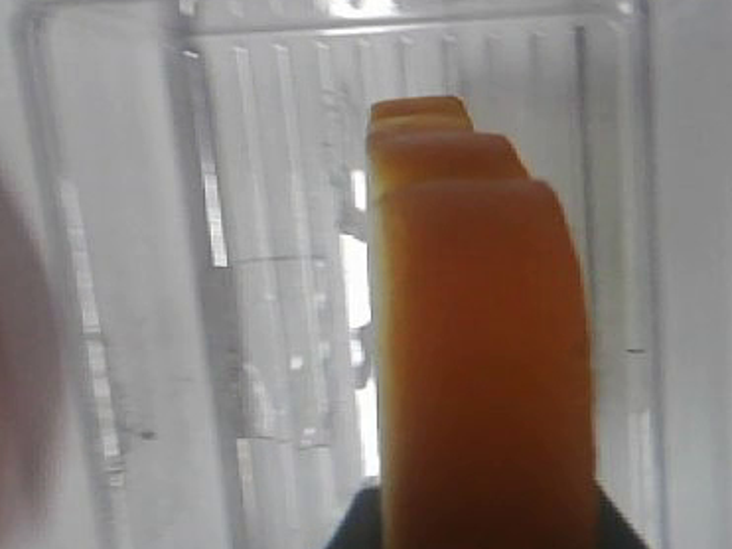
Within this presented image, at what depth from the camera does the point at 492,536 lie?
0.275 feet

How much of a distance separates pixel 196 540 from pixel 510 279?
0.762 ft

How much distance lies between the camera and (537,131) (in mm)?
243

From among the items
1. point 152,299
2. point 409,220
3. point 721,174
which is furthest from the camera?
point 152,299

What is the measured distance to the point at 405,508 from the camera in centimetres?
8.5

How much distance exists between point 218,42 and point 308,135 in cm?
3.3

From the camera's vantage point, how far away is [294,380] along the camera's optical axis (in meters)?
0.275

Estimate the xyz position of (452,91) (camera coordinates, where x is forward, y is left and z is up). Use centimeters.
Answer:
(24.6, -2.2, 4.6)

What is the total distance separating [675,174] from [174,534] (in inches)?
6.96

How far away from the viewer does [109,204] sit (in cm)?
28.0

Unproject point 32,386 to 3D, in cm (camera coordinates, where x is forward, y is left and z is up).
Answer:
(29.9, 9.7, -3.3)

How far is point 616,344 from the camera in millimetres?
247

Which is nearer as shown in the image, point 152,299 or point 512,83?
point 512,83

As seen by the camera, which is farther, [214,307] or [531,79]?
[214,307]

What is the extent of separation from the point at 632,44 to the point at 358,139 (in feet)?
0.237

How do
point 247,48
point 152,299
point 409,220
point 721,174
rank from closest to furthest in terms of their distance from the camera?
point 409,220, point 721,174, point 247,48, point 152,299

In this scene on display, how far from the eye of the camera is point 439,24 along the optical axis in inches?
9.59

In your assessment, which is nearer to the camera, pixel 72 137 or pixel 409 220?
pixel 409 220

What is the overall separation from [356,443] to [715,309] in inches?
4.06

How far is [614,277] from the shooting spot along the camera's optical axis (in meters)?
0.244

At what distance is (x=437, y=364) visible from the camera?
0.274ft

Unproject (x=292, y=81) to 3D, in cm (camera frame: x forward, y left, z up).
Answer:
(25.7, 1.8, 4.9)

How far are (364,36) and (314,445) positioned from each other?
4.39 inches
